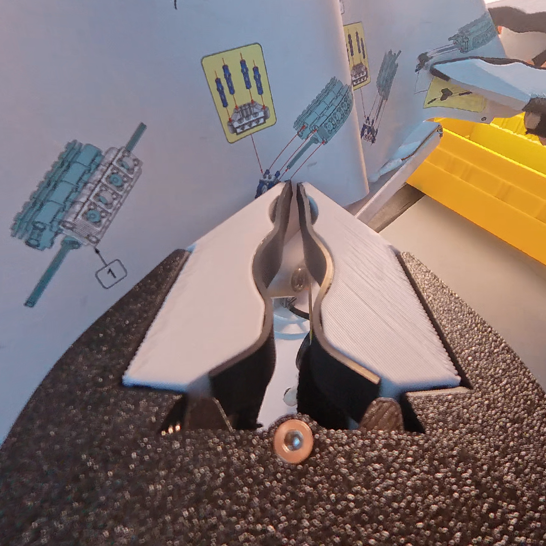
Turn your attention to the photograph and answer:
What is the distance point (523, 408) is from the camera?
0.201 feet

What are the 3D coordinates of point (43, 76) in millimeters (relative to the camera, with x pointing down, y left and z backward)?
(-50, 56, -83)

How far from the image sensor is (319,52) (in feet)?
0.430

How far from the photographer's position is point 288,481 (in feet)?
0.175

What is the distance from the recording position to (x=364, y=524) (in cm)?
4.9

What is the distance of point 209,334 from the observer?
77 mm

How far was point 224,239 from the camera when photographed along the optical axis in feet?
0.337

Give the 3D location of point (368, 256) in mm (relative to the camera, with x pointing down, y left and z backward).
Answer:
(-6, -27, -94)

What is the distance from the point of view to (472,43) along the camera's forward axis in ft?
0.662

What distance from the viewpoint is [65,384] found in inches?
2.78

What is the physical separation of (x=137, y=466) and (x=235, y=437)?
14 mm

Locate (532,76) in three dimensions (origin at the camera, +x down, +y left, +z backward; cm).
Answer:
(-12.4, -16.2, -18.6)

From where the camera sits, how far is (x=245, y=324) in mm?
78
